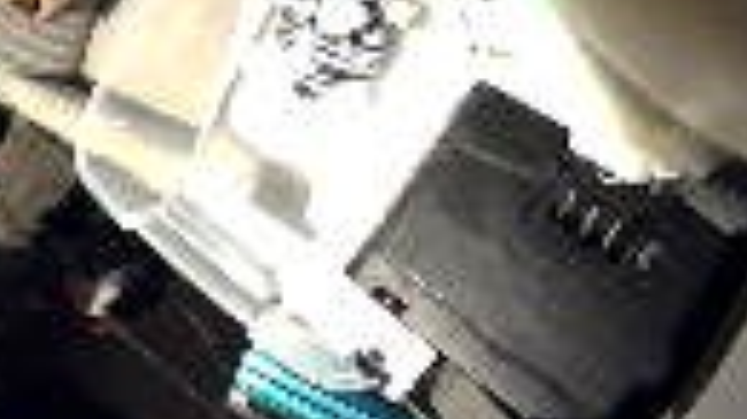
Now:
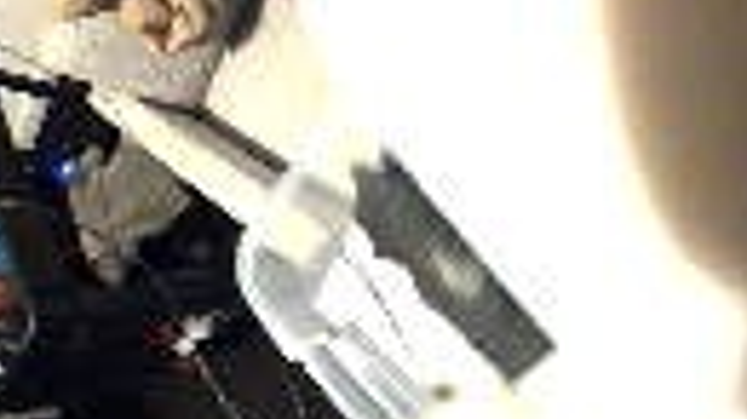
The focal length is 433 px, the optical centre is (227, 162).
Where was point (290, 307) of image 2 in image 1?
[123, 187]
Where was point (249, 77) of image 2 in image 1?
[120, 40]
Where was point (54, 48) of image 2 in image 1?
out of view
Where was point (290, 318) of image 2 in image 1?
[122, 194]
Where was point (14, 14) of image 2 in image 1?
out of view
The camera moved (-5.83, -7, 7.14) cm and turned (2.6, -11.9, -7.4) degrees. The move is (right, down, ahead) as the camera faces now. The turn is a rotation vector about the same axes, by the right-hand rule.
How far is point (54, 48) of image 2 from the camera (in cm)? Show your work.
In image 1: out of view, so can't triangulate
Depth ≈ 86.1 cm
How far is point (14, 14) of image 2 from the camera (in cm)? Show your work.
In image 1: out of view, so can't triangulate
Depth ≈ 211.0 cm
